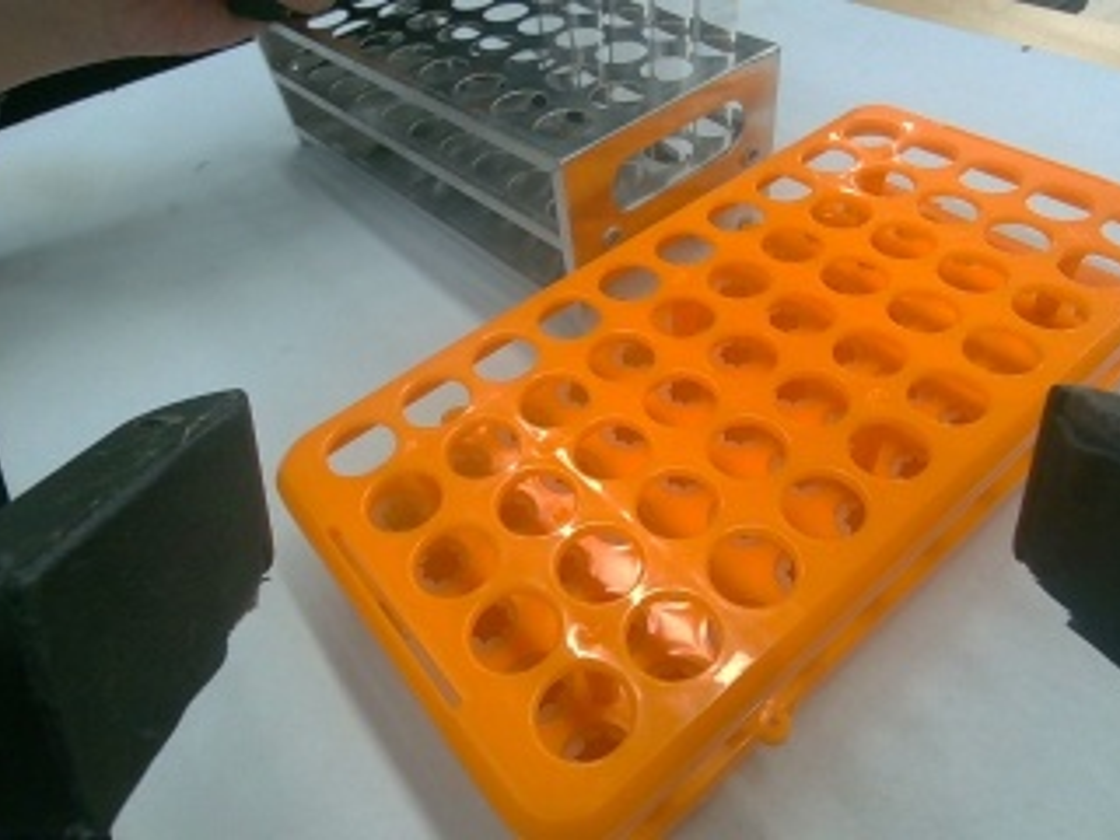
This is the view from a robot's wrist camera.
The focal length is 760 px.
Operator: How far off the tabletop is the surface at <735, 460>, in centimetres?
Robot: 4.2 cm
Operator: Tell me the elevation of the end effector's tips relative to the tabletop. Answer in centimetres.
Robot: 9.9 cm
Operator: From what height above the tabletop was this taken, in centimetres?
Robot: 18.8 cm
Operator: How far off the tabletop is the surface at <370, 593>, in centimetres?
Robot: 4.7 cm
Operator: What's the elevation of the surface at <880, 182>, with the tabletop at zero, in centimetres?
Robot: 4.4 cm
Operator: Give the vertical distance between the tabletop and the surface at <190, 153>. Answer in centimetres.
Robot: 0.0 cm
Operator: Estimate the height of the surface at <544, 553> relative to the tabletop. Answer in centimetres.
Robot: 4.8 cm
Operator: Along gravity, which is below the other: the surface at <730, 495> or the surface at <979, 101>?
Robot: the surface at <979, 101>
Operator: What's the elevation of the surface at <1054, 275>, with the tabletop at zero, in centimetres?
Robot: 4.8 cm
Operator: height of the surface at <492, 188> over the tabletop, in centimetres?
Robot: 4.4 cm
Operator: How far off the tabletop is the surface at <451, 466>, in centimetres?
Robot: 4.7 cm
